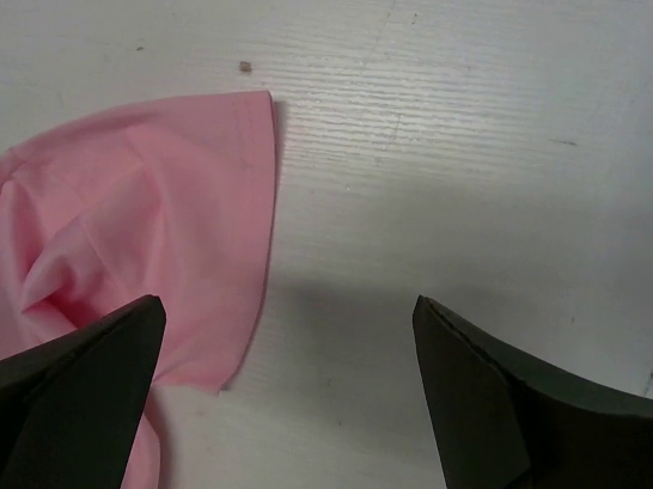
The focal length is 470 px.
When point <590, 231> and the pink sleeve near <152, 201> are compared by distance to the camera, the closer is point <590, 231>.
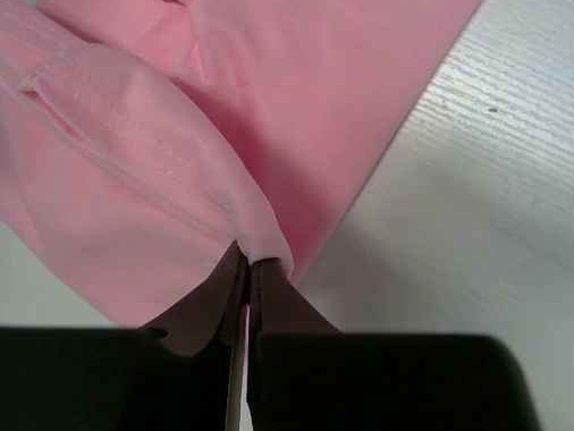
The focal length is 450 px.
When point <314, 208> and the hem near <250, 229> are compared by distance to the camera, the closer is the hem near <250, 229>.
